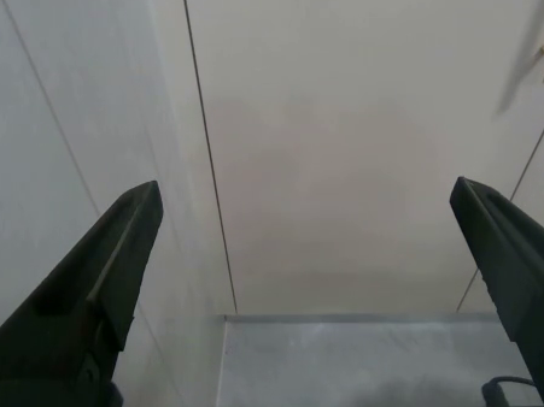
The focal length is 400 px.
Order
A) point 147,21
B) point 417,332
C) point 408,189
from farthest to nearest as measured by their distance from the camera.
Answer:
1. point 417,332
2. point 408,189
3. point 147,21

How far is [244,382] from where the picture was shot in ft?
2.240

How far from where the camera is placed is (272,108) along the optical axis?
44.2 centimetres

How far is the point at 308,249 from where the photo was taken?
60.2cm

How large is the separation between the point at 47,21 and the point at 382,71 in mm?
319

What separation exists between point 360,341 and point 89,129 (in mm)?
658

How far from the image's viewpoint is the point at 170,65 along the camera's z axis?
0.406m

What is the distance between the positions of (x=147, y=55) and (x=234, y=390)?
0.561 m

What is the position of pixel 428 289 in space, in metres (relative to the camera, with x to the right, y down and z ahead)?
(0.276, 0.152, 0.675)

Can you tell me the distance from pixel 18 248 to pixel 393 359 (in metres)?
0.701

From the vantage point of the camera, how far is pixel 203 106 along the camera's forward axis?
0.443 meters

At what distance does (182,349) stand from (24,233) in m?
0.319

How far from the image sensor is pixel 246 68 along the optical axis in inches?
16.15

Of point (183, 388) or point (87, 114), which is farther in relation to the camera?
point (183, 388)

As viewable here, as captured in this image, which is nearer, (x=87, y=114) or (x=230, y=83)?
(x=87, y=114)

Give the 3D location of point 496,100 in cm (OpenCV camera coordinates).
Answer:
(25.5, -11.7, 43.5)

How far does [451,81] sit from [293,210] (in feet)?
0.826

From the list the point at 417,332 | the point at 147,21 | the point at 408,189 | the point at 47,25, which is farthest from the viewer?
the point at 417,332

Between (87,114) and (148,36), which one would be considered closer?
(87,114)

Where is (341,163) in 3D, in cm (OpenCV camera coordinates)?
(8.9, -5.1, 49.2)

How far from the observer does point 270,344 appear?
73.4cm

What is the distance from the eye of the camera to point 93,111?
0.810 ft

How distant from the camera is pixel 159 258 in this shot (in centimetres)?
38.2
